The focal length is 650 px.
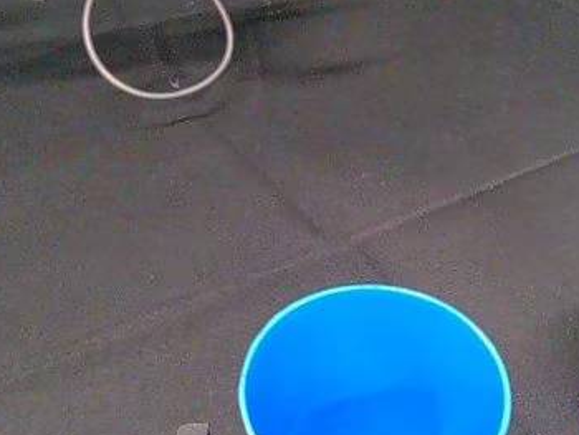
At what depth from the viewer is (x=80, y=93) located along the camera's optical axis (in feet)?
1.399

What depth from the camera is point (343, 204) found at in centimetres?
33.5

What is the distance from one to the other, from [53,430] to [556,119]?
1.057 ft

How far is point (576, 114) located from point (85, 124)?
11.62 inches

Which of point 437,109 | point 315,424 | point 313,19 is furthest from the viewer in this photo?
point 313,19

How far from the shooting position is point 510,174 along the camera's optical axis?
35.0cm

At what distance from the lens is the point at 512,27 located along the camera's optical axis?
48.8 centimetres

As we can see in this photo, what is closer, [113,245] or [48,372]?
[48,372]

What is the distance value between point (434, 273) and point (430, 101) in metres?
0.152

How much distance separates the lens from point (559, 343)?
261 mm

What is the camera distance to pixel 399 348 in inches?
7.40

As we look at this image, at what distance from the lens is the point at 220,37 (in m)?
0.483

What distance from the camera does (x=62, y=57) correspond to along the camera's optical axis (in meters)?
0.465

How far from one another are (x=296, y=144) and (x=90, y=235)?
127 mm

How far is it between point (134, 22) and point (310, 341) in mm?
388

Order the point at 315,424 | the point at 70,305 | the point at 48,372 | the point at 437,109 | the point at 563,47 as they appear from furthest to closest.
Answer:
the point at 563,47 > the point at 437,109 > the point at 70,305 > the point at 48,372 > the point at 315,424

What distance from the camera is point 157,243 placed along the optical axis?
314 millimetres

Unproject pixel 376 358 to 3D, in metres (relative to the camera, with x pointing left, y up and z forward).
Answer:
(-0.026, -0.042, 0.192)

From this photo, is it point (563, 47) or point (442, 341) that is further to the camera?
point (563, 47)

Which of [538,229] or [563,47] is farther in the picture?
[563,47]

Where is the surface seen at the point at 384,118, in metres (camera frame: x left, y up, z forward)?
(-0.057, 0.059, 0.395)

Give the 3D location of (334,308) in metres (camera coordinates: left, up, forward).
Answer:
(-0.013, -0.026, 0.182)

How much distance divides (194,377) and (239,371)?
18mm
